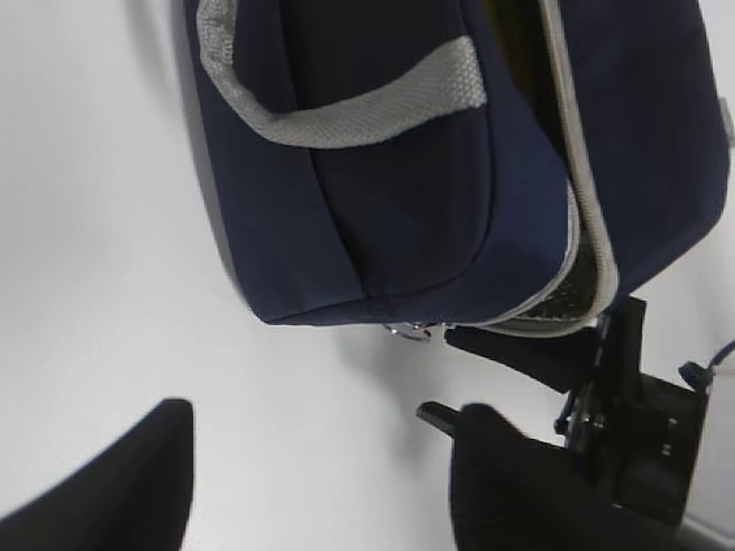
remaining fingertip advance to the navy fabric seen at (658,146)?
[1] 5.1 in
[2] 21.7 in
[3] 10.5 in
1
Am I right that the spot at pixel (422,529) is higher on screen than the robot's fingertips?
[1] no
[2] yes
1
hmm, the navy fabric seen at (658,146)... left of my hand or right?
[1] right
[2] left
1
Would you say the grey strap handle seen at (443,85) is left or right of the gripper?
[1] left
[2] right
2
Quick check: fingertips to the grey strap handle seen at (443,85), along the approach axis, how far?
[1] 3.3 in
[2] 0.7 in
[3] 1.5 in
1
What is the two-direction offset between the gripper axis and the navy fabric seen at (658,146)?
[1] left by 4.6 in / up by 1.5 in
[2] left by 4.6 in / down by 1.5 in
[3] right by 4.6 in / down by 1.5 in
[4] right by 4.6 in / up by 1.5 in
4
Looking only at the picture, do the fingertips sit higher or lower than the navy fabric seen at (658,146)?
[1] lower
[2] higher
1
